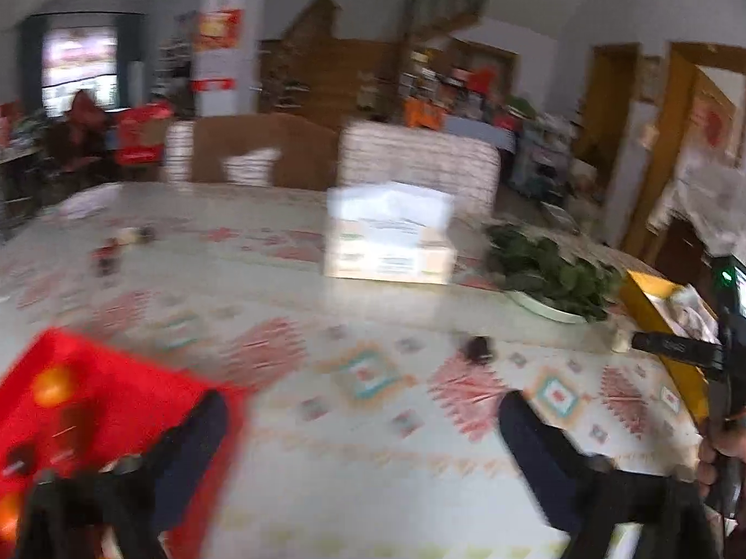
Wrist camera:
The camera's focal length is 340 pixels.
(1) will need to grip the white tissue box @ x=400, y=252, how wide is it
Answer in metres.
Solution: 0.065 metres.
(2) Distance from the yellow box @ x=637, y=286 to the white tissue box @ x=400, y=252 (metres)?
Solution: 0.373 metres.
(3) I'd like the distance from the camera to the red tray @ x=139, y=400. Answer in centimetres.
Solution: 21.1 centimetres.
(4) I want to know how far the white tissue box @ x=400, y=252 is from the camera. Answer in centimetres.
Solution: 36.0 centimetres.
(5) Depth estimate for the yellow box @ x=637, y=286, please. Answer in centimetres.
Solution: 38.2 centimetres.
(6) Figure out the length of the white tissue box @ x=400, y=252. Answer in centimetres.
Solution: 14.4 centimetres.
